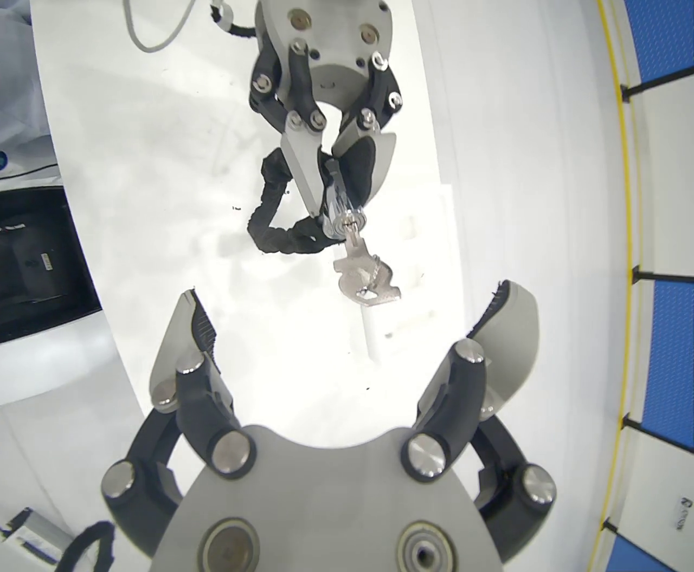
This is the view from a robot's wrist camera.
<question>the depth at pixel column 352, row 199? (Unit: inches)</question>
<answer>roughly 6.0in</answer>
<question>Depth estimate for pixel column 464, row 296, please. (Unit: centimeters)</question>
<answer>roughly 136.4cm</answer>
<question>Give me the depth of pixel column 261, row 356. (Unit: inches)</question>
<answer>roughly 16.9in</answer>
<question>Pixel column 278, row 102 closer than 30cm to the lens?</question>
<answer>yep</answer>
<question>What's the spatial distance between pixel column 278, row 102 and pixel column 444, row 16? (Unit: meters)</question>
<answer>roughly 1.663m</answer>
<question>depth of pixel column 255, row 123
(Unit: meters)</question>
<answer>roughly 0.385m</answer>
